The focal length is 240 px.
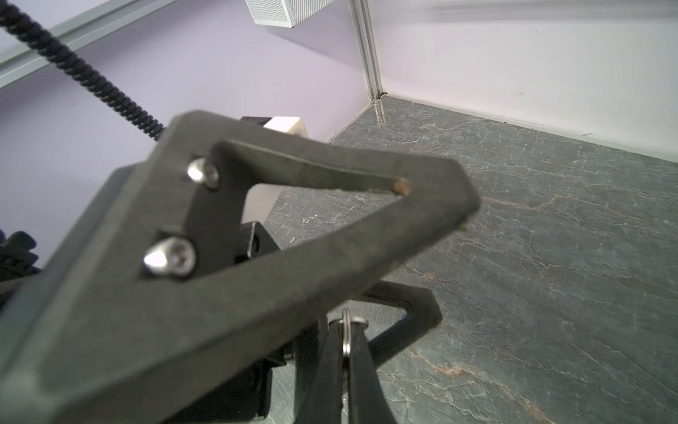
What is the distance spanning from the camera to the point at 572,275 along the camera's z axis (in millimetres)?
310

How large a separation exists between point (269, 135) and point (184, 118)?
2.3cm

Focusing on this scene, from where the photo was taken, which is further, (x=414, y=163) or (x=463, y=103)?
(x=463, y=103)

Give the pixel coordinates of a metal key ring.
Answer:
(346, 343)

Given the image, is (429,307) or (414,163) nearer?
(414,163)

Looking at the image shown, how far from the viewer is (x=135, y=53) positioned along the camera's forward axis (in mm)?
402

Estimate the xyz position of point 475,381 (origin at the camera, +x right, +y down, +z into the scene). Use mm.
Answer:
(155, 194, 278)

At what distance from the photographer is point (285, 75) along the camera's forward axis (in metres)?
0.575

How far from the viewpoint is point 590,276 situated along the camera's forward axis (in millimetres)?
303

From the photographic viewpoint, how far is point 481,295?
32.8 centimetres

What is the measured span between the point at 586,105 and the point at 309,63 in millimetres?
571

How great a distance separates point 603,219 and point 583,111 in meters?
0.207

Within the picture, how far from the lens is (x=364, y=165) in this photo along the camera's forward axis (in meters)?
0.061

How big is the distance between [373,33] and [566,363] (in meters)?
0.745

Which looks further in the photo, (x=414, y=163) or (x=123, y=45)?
(x=123, y=45)

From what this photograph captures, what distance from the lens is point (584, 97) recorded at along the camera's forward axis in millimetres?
415

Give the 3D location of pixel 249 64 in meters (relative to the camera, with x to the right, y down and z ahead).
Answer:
(-0.203, -0.285, 0.516)

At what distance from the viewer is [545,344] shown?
0.913 feet
